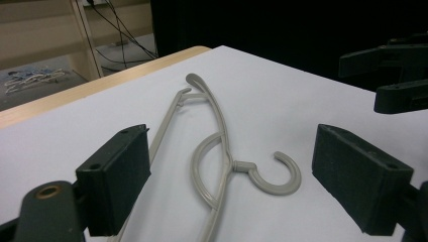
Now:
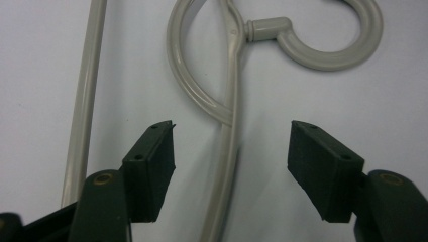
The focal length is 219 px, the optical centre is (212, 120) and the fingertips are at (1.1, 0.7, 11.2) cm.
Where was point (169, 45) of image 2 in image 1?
[192, 161]
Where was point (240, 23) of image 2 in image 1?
[231, 160]
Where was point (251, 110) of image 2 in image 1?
[229, 207]
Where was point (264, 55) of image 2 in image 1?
[241, 180]
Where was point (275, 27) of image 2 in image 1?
[248, 166]
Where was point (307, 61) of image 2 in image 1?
[264, 187]
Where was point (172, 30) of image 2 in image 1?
[196, 154]
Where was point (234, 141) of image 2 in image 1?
[217, 220]
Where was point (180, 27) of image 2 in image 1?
[200, 154]
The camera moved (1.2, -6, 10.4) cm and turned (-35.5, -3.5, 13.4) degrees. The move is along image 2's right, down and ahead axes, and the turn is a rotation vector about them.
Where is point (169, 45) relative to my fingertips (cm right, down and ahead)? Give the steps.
In image 1: (192, 161)
Lens distortion: small
Without the rotation = (192, 161) rotated by (35.5, 3.5, -13.4) degrees = (198, 22)
Shift in x = 198 - 169 = 29 px
Pixels from centre = 198 - 212 = -14 px
Depth = (focal length * move right - pixels from centre * move ahead) / shift = (219 * 1.2 - (-14) * 10.4) / 29 = (262.8 - (-145.6)) / 29 = 408.4 / 29 = 14.1 cm
Right of the camera = (x - centre x) * depth / focal length = (169 - 212) * 14.1 / 219 = -2.8 cm
Down from the camera = (y - centre y) * depth / focal length = (45 - 120) * 14.1 / 219 = -4.8 cm
Offset = (right, down, depth) - fingertips = (-2.8, -4.8, 14.1) - (1.1, 0.7, 11.2) = (-3.9, -5.5, 2.9) cm
Would the fingertips close on that exact spot? no
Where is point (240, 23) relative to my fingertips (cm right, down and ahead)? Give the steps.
In image 1: (231, 160)
Lens distortion: small
Without the rotation = (231, 160) rotated by (35.5, 3.5, -13.4) degrees = (240, 10)
Shift in y = 10 - 23 = -13 px
Pixels from centre = 10 - 120 = -110 px
Depth = (focal length * move down - pixels from centre * move ahead) / shift = (219 * (-6) - (-110) * 10.4) / (-13) = (-1314 - (-1144)) / (-13) = -170 / (-13) = 13.1 cm
Right of the camera = (x - centre x) * depth / focal length = (240 - 212) * 13.1 / 219 = 1.7 cm
Down from the camera = (y - centre y) * depth / focal length = (23 - 120) * 13.1 / 219 = -5.8 cm
Offset = (right, down, depth) - fingertips = (1.7, -5.8, 13.1) - (1.1, 0.7, 11.2) = (0.6, -6.5, 1.9) cm
Would the fingertips close on that exact spot? no
